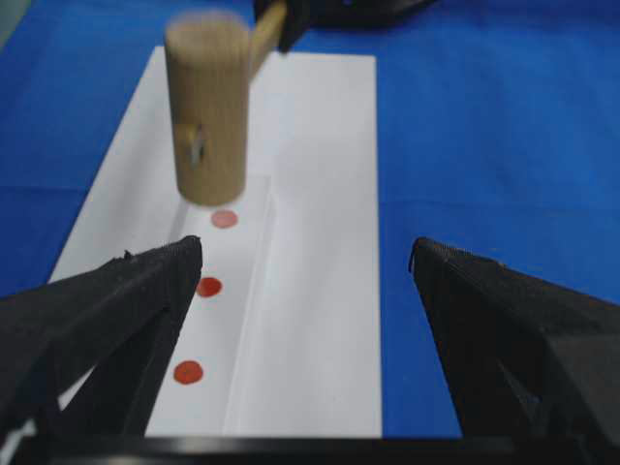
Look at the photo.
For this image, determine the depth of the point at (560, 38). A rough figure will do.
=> Approx. 65 cm.
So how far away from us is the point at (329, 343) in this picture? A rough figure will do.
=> Approx. 39 cm.
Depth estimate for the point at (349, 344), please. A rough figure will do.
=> Approx. 39 cm.
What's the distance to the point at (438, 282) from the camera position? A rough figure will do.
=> Approx. 14 cm.
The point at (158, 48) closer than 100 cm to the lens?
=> Yes.
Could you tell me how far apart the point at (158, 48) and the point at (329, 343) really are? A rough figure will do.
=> Approx. 39 cm.
